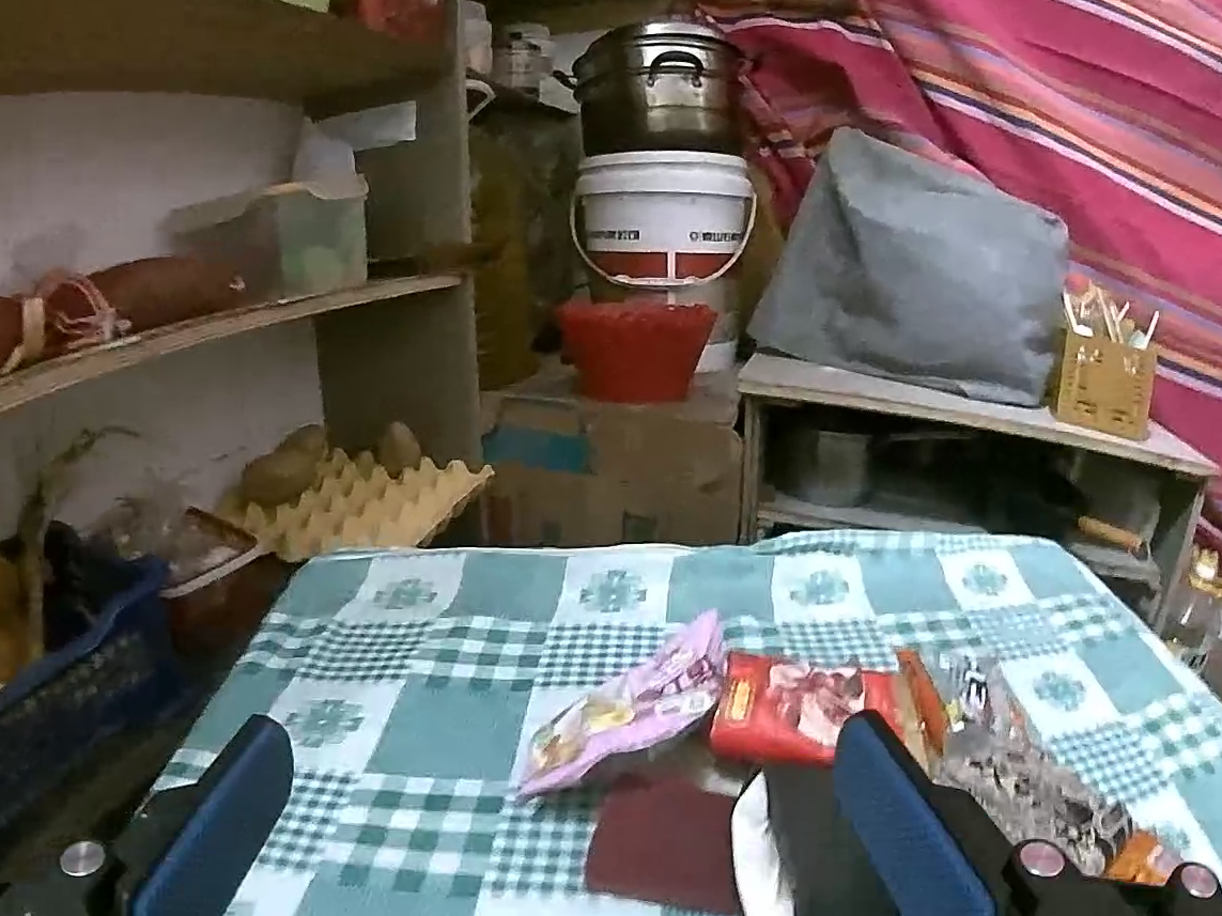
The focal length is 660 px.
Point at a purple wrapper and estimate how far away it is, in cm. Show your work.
Position in the image: (625, 712)
Endpoints: (521, 796), (726, 649)
Size in the image = sqrt((726 - 521)^2 + (796 - 649)^2) = 252 px
Real size ≈ 11.9 cm
Distance from the camera = focal length * real size / size in the image = 660 * 11.9 / 252 = 31.2 cm
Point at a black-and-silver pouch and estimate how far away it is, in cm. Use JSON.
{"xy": [807, 872], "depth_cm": 20.6}
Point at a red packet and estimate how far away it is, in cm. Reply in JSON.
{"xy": [807, 712], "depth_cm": 27.5}
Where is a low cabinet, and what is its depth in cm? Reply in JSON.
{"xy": [968, 455], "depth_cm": 101.2}
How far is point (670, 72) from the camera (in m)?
0.835
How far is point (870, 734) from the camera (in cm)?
9.7
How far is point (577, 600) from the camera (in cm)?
49.4
